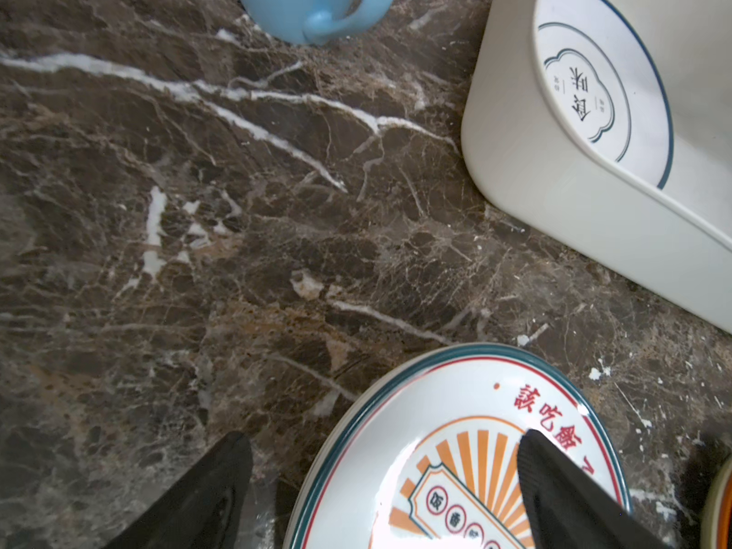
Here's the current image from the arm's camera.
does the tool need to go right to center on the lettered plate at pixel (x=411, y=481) yep
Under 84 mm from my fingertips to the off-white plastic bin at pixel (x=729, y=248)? nope
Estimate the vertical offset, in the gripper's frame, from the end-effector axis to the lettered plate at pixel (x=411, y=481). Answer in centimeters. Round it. The up/down move of the end effector in its own frame that lines it up with the lettered plate at pixel (x=411, y=481) is 6 cm down.
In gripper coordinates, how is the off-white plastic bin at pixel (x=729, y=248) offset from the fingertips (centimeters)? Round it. Shift 18 cm right, 3 cm up and 8 cm forward.
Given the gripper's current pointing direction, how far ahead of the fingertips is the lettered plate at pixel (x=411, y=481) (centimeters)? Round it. It's 3 cm.
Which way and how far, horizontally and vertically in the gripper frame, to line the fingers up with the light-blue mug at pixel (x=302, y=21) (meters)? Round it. To center the light-blue mug at pixel (x=302, y=21) on the tool axis, the gripper moves 0.04 m left and 0.13 m up.
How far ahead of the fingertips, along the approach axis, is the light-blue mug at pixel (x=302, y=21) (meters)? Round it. Estimated 0.14 m.
